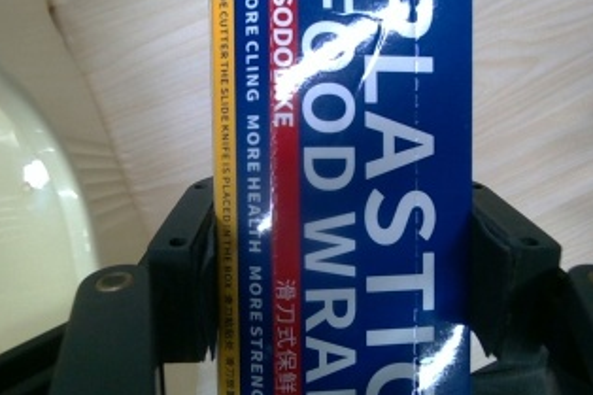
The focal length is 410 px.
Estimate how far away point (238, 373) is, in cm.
8.4
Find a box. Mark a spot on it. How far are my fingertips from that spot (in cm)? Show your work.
Where the fingertips would meet: at (327, 207), depth ≈ 11.4 cm
Box: at (340, 25), depth ≈ 8.2 cm
Ahead = object depth − fingertip depth = 8.2 − 11.4 = -3.2 cm
Right of the fingertips ≈ 0.0 cm
Down from the fingertips ≈ -3.8 cm
Straight-line distance = √(ahead² + right² + down²) = √((-3.2)² + 0.0² + (-3.8)²) = 5.0 cm
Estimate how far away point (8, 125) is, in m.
0.30
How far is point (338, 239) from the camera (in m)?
0.08
